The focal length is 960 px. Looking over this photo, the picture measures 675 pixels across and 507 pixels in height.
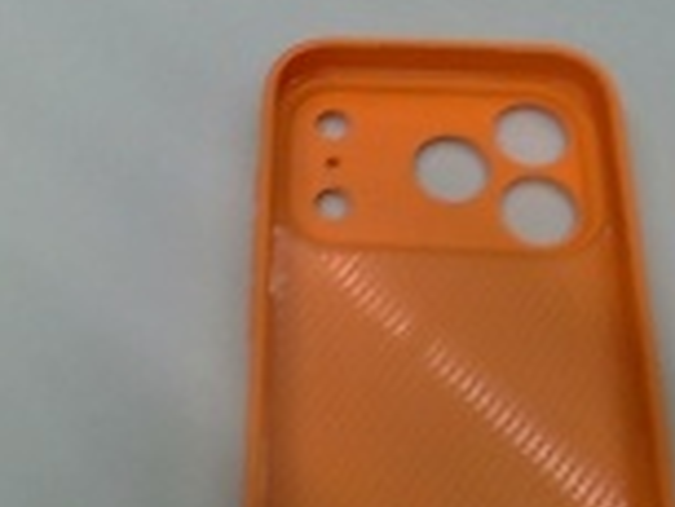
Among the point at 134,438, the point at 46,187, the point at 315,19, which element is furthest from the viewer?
the point at 315,19

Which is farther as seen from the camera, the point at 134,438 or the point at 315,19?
the point at 315,19

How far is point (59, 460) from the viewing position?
17.7 centimetres

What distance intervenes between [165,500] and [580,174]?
0.364ft

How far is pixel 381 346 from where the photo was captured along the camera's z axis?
0.192 metres

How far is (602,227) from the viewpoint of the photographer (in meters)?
0.208

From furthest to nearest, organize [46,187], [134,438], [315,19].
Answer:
[315,19], [46,187], [134,438]

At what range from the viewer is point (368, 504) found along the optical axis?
0.582ft

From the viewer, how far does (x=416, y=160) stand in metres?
0.213

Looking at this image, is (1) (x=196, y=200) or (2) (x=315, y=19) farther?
(2) (x=315, y=19)

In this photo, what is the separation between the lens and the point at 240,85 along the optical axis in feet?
0.721

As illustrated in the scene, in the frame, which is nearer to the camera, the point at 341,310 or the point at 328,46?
the point at 341,310

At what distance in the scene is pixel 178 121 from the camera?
214 millimetres

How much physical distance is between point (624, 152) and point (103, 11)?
0.405 feet

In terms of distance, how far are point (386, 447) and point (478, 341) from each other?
0.094 ft

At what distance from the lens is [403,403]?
7.35 inches

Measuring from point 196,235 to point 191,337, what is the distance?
0.076 ft

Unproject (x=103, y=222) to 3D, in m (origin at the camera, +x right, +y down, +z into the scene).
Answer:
(-0.050, -0.007, 0.201)

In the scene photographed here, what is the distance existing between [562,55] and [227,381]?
0.105 metres

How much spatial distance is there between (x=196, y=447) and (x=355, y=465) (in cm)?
3.0

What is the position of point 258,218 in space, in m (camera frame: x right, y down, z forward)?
(-0.016, -0.007, 0.194)

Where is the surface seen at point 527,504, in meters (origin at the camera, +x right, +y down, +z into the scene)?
(0.034, 0.046, 0.179)

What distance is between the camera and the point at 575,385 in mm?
191
